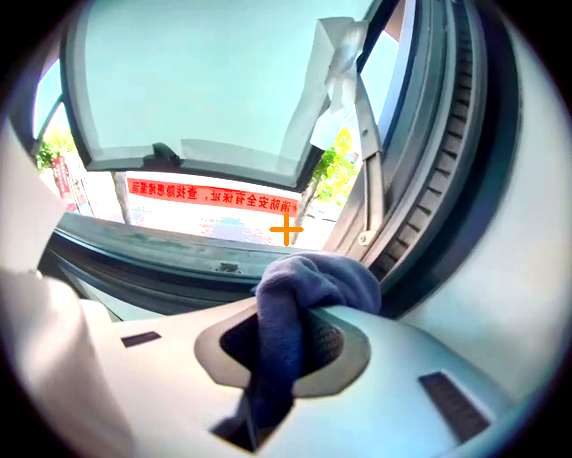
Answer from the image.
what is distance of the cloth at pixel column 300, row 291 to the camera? 79mm.
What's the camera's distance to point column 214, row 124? 240mm.
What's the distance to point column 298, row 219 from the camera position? 4327mm.
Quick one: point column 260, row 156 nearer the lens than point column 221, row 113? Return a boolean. False
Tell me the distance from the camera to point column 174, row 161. 272mm.
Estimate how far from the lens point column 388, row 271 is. 96mm.
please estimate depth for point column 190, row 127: 232mm.
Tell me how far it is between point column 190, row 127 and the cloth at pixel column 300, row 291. 397mm.
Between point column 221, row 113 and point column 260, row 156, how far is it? 137mm.
